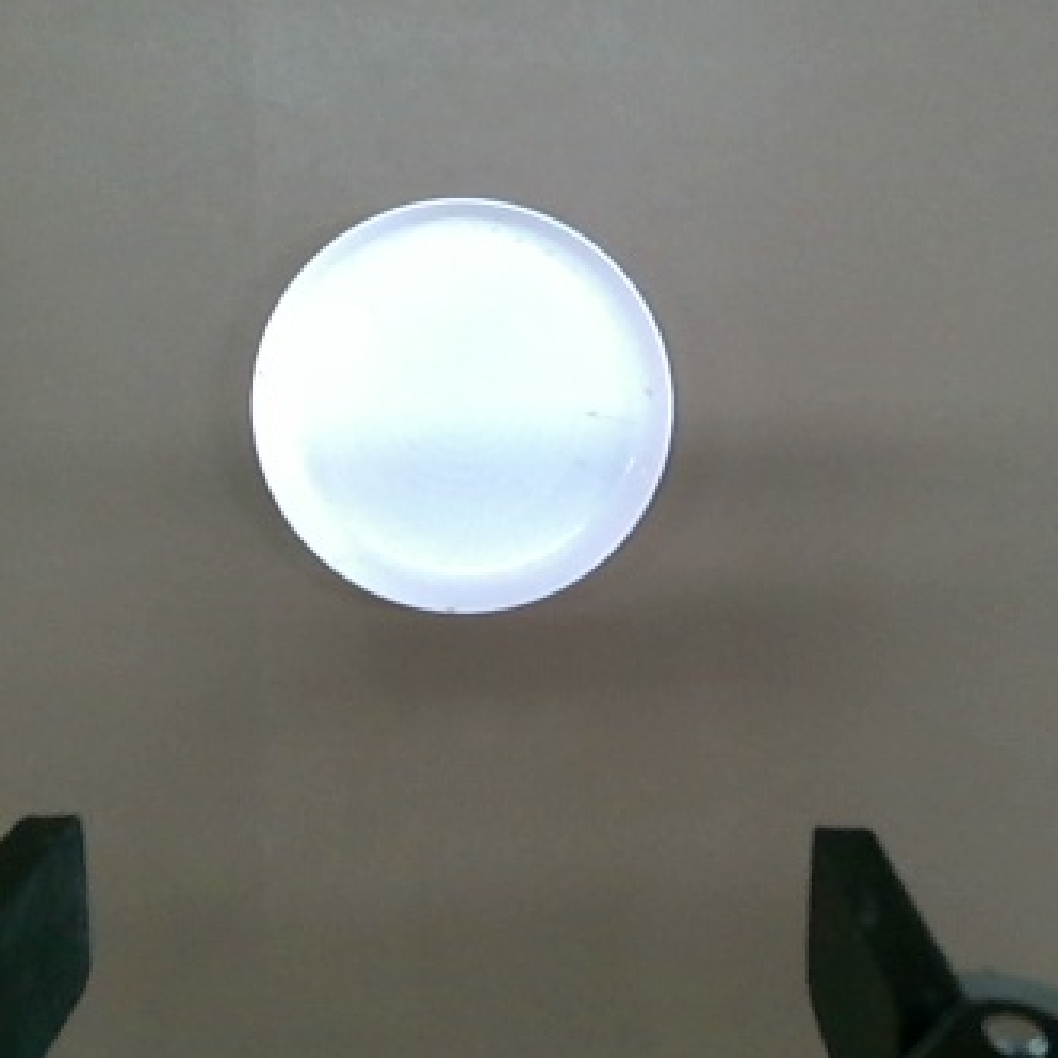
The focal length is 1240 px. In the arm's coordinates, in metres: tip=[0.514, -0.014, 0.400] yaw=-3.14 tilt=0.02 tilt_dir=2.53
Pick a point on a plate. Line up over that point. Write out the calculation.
Plate: pixel (458, 391)
Where the gripper would land: (493, 422)
Gap right in the picture ≈ -0.015 m
Gap up in the picture ≈ 0.015 m
Picture right, in the arm's axes = (cos(yaw), sin(yaw)) = (cos(-3.14), sin(-3.14)) = (-1.000, -0.002)
Picture up, in the arm's axes = (-sin(yaw), cos(yaw)) = (0.002, -1.000)
Move = gap right · picture right + gap up · picture up = -0.015 · (-1.000, -0.002) + 0.015 · (0.002, -1.000) = (0.015, -0.015) m
Goal = tip + move = (0.514, -0.014) + (0.015, -0.015) = (0.529, -0.029) m
Distance to move = √(0.015² + (-0.015)²) = 0.021 m
Already lined up (within 0.02 m)? 0.021 ≥ 0.02, so no
